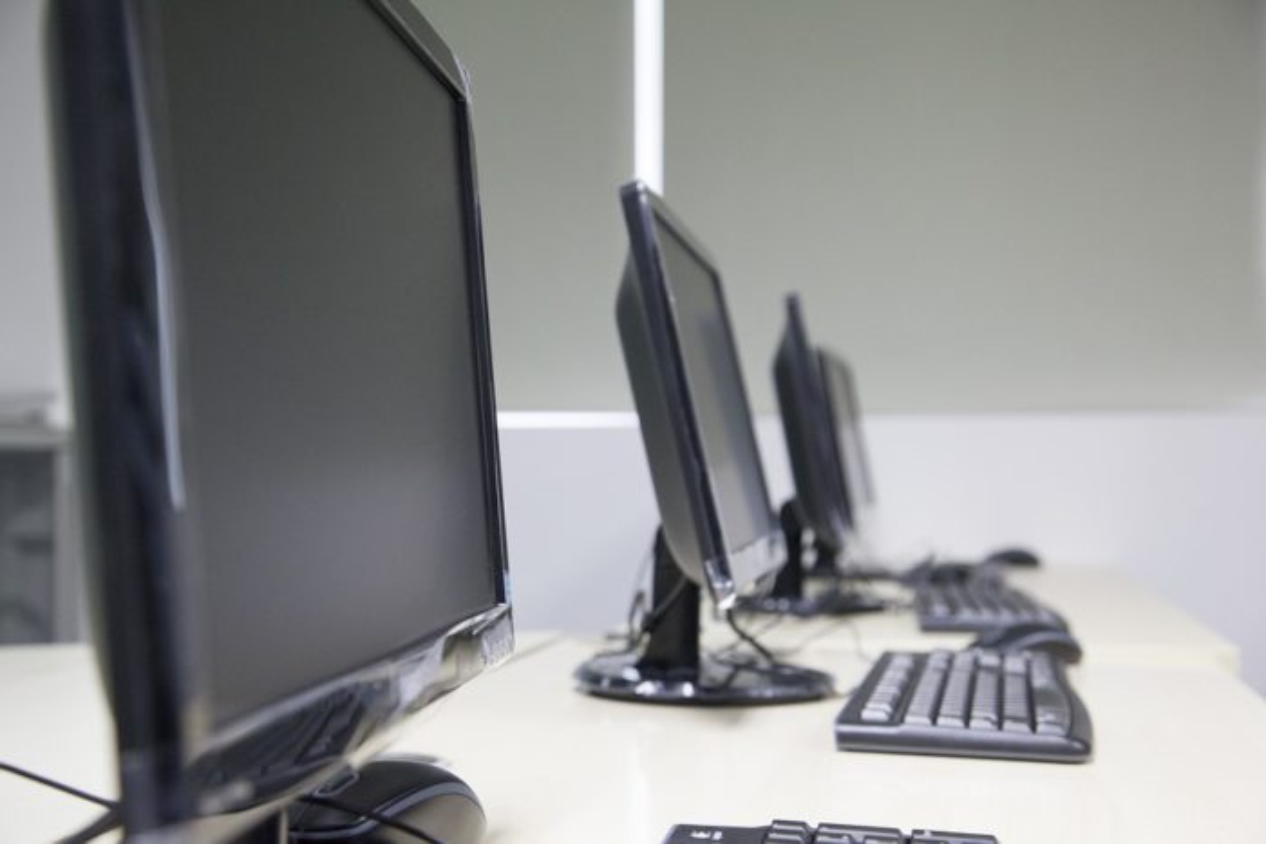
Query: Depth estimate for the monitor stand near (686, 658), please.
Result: 164.9 centimeters
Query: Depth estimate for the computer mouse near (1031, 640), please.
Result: 180.3 centimeters
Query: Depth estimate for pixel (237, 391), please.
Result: 99.1 centimeters
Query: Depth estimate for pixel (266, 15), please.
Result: 103.5 centimeters
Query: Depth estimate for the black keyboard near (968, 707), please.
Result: 145.8 centimeters
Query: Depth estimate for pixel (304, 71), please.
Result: 106.5 centimeters
